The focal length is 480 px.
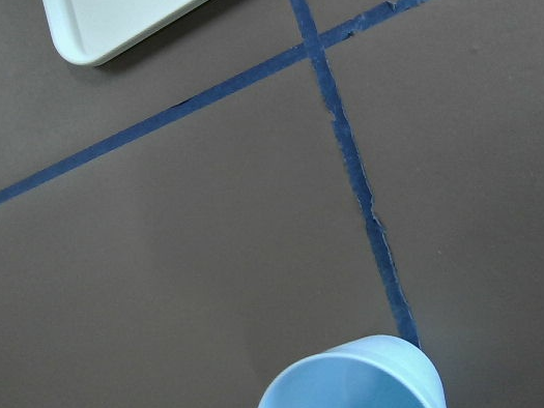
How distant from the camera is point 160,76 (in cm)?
32.5

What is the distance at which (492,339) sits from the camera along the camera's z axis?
0.236m

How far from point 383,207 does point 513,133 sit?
0.247 feet

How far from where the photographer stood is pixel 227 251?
300 mm

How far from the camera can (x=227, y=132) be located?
0.993 ft

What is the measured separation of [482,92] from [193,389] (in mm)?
244

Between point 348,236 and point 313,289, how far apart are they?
37 millimetres

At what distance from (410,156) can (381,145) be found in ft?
0.056

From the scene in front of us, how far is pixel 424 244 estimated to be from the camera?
0.251 m

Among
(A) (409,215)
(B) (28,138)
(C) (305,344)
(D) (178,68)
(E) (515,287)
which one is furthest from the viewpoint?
(B) (28,138)

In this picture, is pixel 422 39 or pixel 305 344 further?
pixel 305 344

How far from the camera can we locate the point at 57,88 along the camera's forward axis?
364 millimetres

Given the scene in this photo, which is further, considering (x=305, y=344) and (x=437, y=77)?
(x=305, y=344)

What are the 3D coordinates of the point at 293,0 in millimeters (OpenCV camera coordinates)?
(13, -123, 287)

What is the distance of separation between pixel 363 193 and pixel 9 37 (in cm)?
31.3

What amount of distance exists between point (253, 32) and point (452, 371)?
0.226 m

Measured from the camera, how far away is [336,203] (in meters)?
0.272

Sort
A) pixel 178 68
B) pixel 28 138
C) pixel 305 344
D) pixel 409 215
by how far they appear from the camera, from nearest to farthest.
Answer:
pixel 409 215 < pixel 305 344 < pixel 178 68 < pixel 28 138

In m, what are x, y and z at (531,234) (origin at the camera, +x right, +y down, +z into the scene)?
(0.127, 0.015, 0.231)

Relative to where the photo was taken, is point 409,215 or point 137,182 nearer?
point 409,215

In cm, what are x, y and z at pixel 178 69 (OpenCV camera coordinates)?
(-6.2, -8.9, 31.9)

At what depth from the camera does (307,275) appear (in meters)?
0.277

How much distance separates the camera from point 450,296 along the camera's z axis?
0.245 meters
